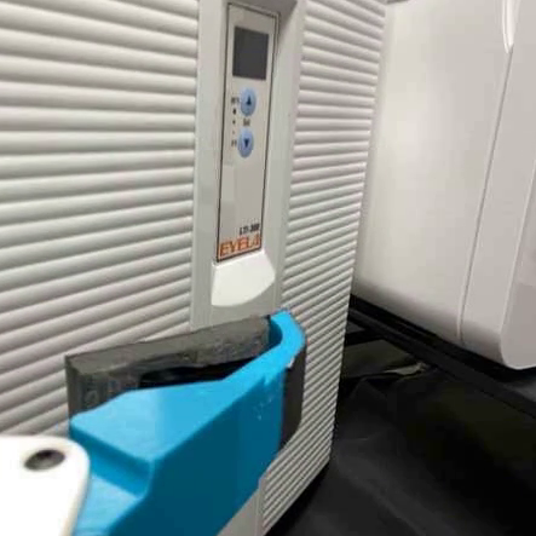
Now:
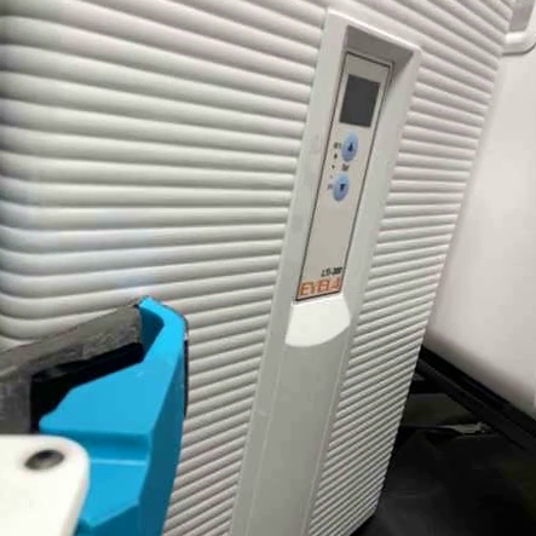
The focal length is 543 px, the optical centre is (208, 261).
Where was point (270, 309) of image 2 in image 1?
[190, 273]
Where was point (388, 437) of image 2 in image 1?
[331, 386]
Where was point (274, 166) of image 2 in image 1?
[171, 125]
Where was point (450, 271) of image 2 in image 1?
[368, 218]
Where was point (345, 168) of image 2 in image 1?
[246, 123]
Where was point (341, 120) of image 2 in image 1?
[235, 74]
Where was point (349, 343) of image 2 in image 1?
[277, 298]
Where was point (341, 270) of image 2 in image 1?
[259, 226]
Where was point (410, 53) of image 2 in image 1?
[294, 2]
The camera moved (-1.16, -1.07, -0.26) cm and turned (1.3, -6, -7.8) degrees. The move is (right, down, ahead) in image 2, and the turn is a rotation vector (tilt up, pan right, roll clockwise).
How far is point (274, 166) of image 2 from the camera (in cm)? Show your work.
Same point in image 1: (171, 125)
Lens distortion: small
With the camera's turn undone = (171, 125) rotated by (-1.3, 6, 7.8) degrees = (246, 138)
Shift in x = 246 - 274 = -28 px
Pixels from centre = 246 - 208 = 38 px
Depth = (focal length * move right - pixels from centre * move ahead) / shift = (543 * (-1.16) - 38 * (-0.26)) / (-28) = (-629.88 - (-9.88)) / (-28) = -620 / (-28) = 22.1 cm
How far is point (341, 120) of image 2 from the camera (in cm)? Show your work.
Same point in image 1: (235, 74)
Lens distortion: small
With the camera's turn undone = (235, 74) rotated by (-1.3, 6, 7.8) degrees = (317, 95)
Shift in y = 95 - 120 = -25 px
Pixels from centre = 95 - 261 = -166 px
Depth = (focal length * move down - pixels from centre * move ahead) / shift = (543 * (-1.07) - (-166) * (-0.26)) / (-25) = (-581.01 - 43.16) / (-25) = -624.17 / (-25) = 25.0 cm
